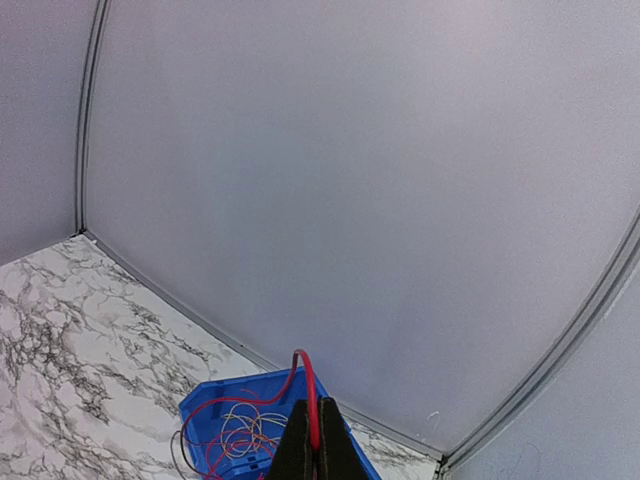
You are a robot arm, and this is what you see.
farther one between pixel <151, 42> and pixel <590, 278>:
pixel <151, 42>
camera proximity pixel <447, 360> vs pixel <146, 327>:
pixel <447, 360>
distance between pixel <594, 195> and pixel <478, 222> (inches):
7.4
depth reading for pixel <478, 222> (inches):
18.5
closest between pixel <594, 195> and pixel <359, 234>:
pixel <594, 195>
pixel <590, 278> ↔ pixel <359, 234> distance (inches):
15.3
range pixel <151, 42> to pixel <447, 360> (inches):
34.5
